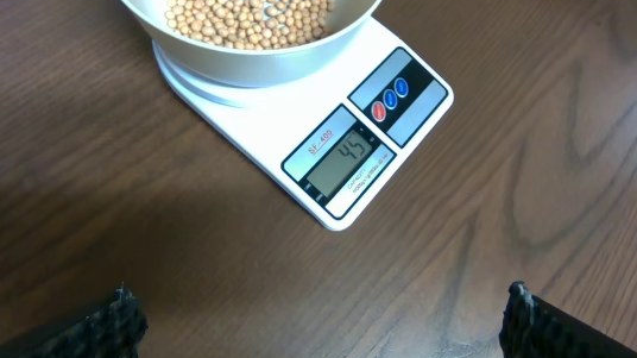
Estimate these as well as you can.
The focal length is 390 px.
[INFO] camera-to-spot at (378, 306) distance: 257mm.
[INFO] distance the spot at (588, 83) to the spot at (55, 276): 447mm.
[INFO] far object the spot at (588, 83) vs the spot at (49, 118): The spot at (588, 83).
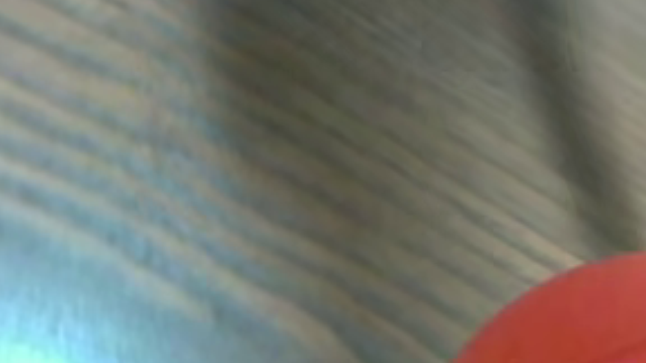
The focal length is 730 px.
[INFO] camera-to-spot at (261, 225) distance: 235mm.
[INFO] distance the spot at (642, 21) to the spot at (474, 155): 85mm.
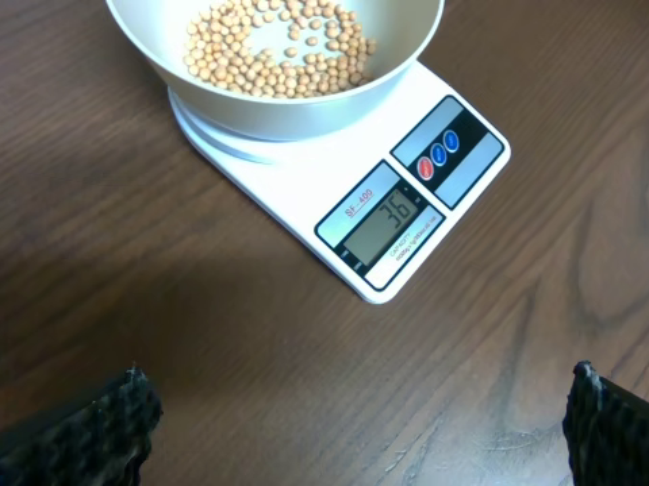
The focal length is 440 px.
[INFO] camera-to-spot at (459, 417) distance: 248mm.
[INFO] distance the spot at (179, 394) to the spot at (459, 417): 158mm.
